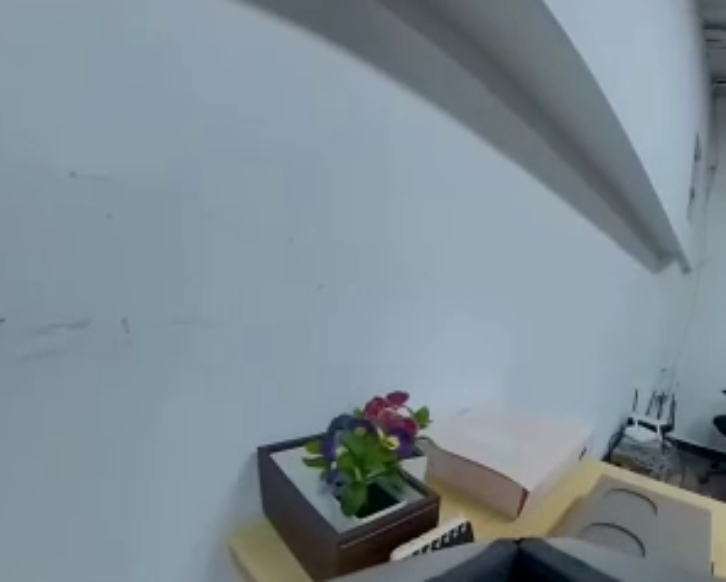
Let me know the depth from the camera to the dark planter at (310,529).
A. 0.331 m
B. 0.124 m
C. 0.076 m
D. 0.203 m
A
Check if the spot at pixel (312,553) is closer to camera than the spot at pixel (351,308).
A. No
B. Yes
B
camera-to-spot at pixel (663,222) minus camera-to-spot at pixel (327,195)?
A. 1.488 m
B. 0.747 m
B
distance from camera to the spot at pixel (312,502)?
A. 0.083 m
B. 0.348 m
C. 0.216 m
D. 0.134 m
B
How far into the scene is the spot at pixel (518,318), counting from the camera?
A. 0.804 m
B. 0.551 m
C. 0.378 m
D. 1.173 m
A
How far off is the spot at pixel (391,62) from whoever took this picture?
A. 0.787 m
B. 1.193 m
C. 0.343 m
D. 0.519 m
D
